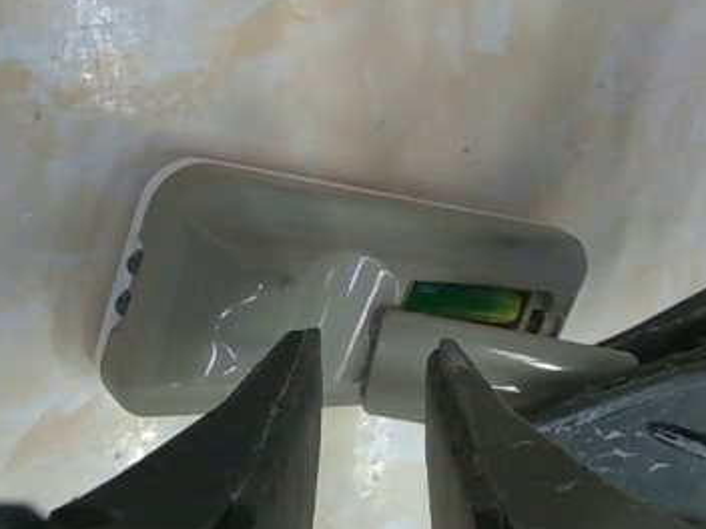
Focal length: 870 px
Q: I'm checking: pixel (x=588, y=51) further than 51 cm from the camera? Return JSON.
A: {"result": false}
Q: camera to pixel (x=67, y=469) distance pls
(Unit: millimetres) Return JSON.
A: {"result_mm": 177}
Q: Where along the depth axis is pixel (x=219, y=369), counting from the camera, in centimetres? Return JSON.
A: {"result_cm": 16.1}
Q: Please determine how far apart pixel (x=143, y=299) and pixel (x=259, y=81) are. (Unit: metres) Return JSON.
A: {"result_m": 0.047}
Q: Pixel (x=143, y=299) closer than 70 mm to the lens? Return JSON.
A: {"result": false}
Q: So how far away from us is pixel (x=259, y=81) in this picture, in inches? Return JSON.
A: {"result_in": 6.5}
